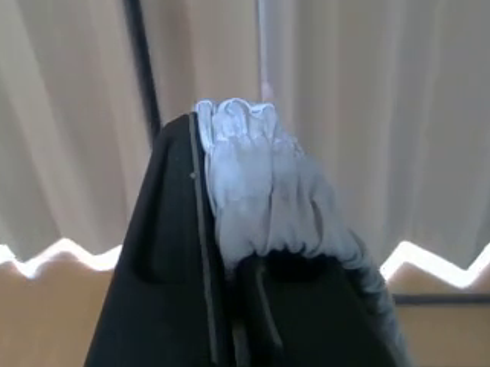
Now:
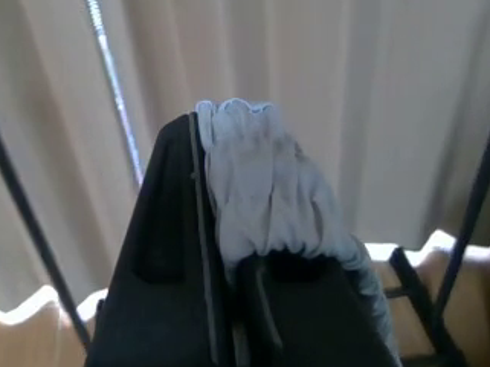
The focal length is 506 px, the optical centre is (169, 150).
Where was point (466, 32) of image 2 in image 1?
out of view
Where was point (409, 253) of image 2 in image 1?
out of view
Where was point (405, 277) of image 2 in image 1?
out of view
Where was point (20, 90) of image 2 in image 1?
out of view
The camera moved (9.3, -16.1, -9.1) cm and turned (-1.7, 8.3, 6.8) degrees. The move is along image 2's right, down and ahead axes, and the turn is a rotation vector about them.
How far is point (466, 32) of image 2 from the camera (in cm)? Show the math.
Match in image 1: out of view, so can't triangulate
Estimated depth ≈ 86.9 cm
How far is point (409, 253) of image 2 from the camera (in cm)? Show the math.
Match in image 1: out of view, so can't triangulate
Estimated depth ≈ 127.2 cm
